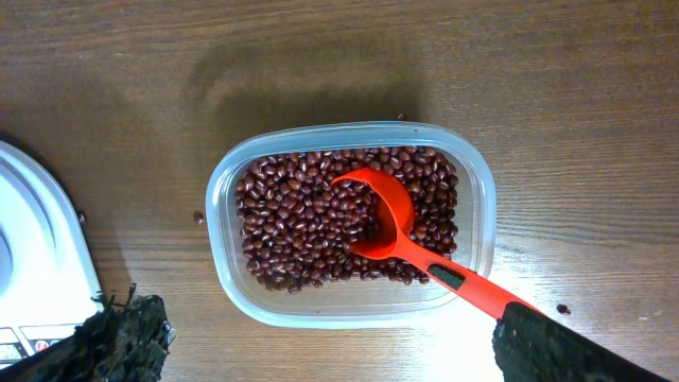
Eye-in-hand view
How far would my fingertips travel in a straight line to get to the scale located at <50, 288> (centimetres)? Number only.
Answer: 29.8
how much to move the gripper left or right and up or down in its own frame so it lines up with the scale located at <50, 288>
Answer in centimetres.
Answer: 23.3 left, 11.6 down
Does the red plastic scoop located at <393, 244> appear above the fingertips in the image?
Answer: yes
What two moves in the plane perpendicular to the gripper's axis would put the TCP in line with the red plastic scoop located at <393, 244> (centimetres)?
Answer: 3.4 right, 4.6 down
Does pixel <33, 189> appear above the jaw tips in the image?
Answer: yes
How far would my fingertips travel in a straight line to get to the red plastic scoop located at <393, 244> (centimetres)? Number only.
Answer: 12.0
